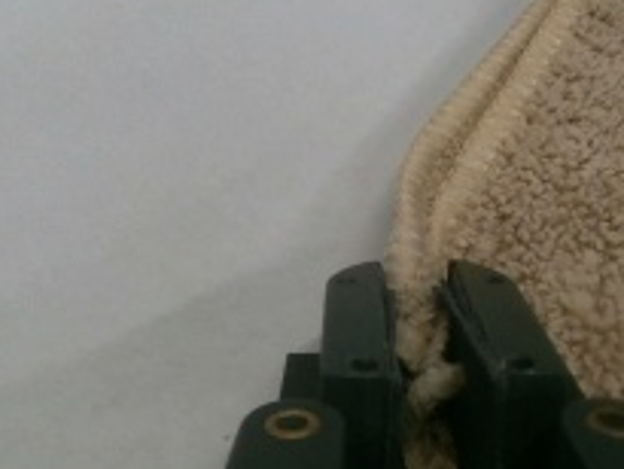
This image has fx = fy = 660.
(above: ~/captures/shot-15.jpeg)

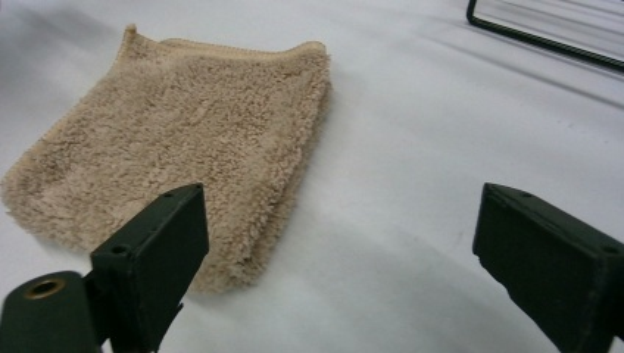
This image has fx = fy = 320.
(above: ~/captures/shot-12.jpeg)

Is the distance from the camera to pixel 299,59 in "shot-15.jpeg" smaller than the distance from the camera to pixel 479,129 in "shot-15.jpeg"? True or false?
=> False
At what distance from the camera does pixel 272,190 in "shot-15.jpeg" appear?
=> 4.9 in
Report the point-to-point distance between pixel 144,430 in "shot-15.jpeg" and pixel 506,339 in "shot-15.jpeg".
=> 2.3 in
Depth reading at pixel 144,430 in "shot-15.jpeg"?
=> 4.0 in
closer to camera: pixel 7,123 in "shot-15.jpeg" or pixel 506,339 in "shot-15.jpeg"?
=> Pixel 506,339 in "shot-15.jpeg"
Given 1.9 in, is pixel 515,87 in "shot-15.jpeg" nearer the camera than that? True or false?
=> False
